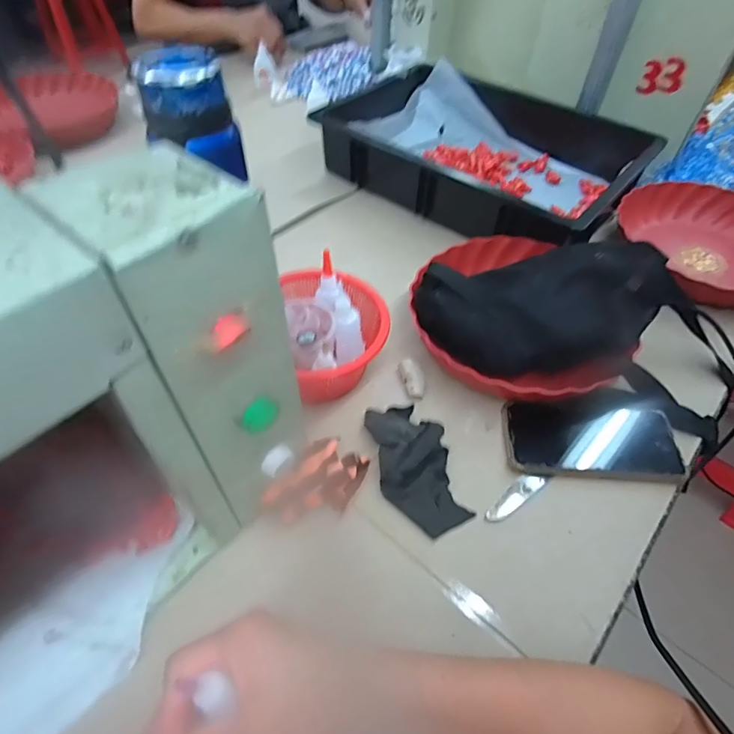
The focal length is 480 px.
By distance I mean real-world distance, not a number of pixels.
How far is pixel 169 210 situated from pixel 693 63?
0.80 meters

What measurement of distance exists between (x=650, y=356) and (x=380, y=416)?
346 millimetres

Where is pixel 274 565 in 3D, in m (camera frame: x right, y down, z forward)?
(-0.076, 0.163, 0.392)

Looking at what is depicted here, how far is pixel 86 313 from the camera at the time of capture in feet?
0.65

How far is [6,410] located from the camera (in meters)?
0.19

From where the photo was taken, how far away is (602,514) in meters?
0.42

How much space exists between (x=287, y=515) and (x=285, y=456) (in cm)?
7.3

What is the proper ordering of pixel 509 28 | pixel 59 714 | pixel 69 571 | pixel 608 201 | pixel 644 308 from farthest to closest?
pixel 509 28
pixel 608 201
pixel 644 308
pixel 69 571
pixel 59 714

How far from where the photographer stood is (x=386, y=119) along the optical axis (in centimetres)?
84.8

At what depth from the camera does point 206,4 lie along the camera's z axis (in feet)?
3.36

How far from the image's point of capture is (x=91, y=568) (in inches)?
14.75

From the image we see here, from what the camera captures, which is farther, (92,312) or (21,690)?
(21,690)

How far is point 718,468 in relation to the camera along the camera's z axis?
42.25 inches

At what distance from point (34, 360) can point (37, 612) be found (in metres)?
0.27

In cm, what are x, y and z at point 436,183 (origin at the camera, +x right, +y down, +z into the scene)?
(9.2, -24.4, 63.6)

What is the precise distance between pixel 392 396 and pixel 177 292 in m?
0.30

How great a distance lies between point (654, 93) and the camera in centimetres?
72.5

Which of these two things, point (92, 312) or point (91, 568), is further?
point (91, 568)

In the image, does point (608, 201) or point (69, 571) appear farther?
point (608, 201)

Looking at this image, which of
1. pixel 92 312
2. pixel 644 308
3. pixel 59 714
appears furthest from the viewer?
pixel 644 308

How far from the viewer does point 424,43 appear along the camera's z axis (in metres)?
0.92

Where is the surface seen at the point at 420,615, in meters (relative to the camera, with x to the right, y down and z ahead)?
(0.042, 0.195, 0.375)

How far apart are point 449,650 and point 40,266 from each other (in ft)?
1.18
